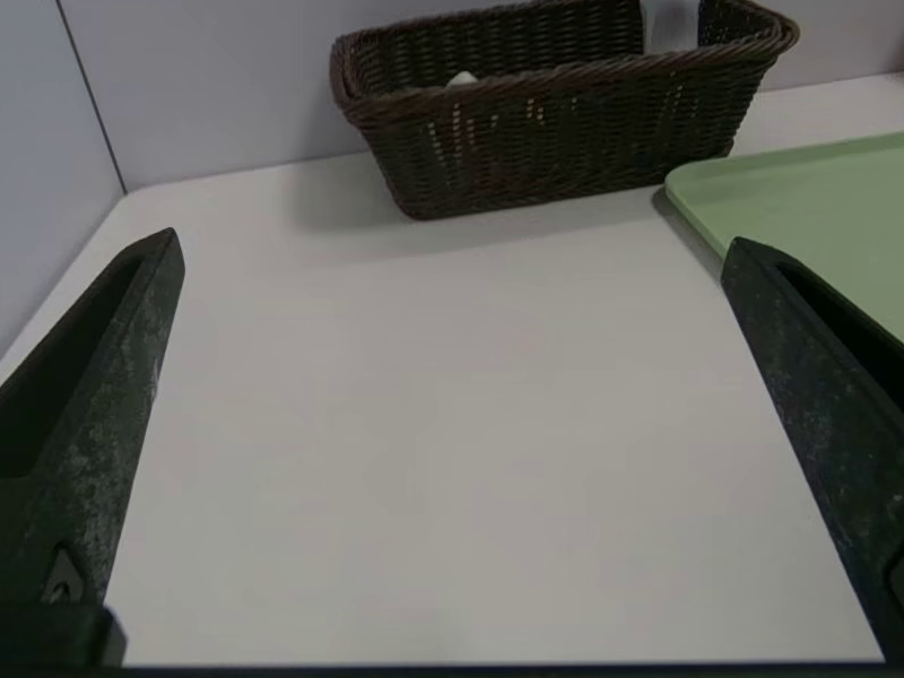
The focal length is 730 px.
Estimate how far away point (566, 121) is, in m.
0.460
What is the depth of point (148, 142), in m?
0.652
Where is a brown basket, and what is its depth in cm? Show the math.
Location: (557, 113)
Endpoints: (361, 130), (771, 65)
Apparent size = sqrt((771 - 361)^2 + (130 - 65)^2) = 415 px
Real size ≈ 25.7 cm
Depth = focal length * real size / apparent size = 730 * 25.7 / 415 = 45.2 cm
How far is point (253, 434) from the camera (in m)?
0.343
